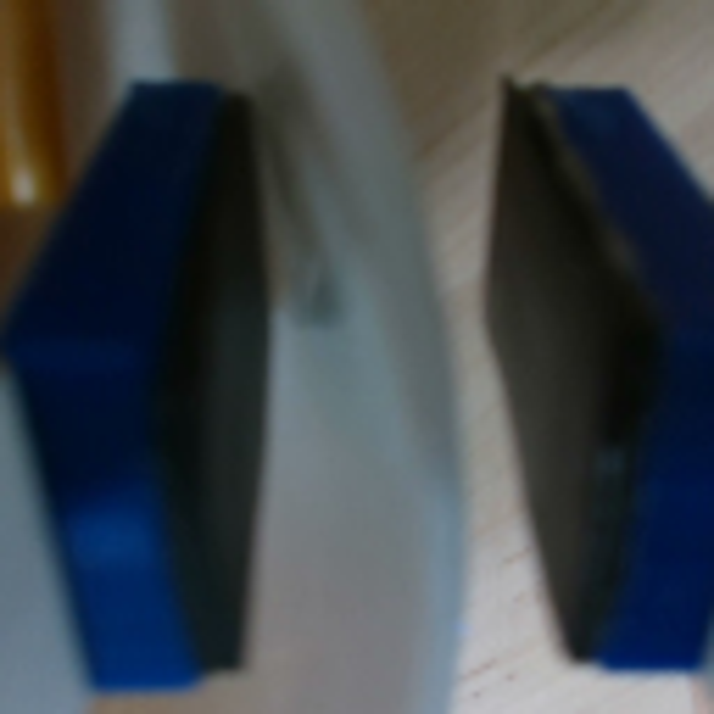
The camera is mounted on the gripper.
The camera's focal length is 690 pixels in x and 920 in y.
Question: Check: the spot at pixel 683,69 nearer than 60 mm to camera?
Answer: No

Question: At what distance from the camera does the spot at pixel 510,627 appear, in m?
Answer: Approximately 0.127 m.

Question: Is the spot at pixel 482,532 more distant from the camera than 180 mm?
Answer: No

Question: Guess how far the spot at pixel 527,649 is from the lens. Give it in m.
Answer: The camera is 0.131 m from the spot at pixel 527,649.

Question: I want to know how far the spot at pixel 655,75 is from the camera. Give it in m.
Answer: It's 0.089 m away.

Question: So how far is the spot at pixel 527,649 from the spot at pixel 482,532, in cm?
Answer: Approximately 2.7 cm.

